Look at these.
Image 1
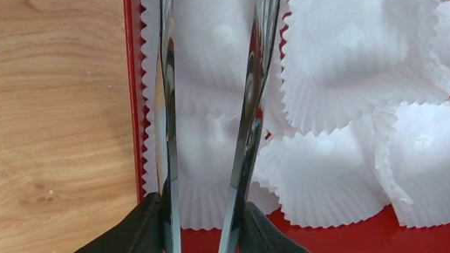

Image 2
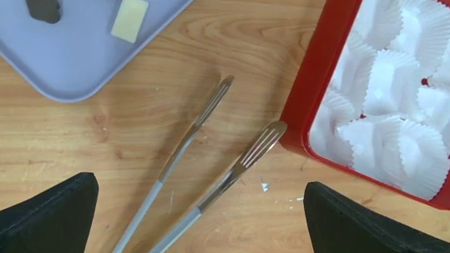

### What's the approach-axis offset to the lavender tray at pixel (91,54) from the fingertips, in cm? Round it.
17 cm from the fingertips.

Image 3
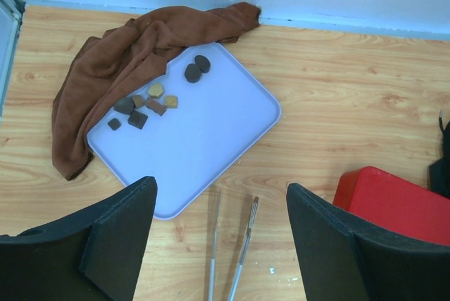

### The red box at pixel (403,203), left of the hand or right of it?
My answer: right.

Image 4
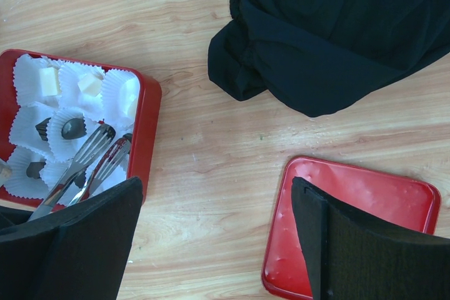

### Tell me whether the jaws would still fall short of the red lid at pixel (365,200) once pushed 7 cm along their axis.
Yes.

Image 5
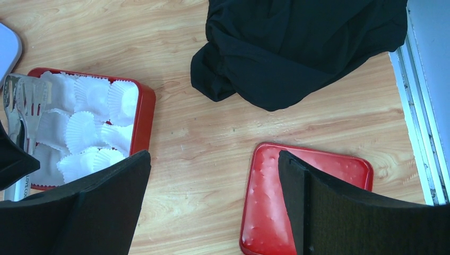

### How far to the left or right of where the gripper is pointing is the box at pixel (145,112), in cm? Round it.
12 cm left to line up with the box at pixel (145,112).

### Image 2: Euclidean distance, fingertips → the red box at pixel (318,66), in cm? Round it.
About 21 cm.

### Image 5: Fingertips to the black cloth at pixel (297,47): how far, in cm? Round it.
The gap is 26 cm.

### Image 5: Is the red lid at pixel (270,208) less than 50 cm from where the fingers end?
Yes.

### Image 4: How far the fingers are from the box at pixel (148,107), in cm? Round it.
The box at pixel (148,107) is 20 cm away.

